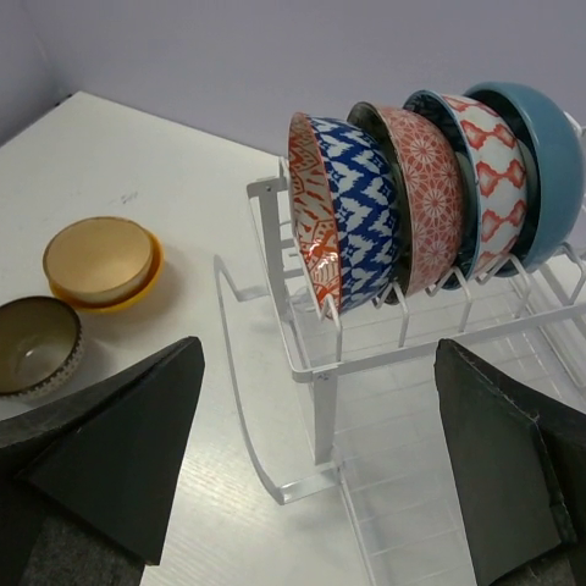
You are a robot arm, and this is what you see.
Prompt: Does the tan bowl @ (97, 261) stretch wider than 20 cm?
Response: no

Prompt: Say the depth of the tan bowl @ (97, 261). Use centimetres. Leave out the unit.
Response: 57.0

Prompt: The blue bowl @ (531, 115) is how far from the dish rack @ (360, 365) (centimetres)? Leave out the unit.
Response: 16.2

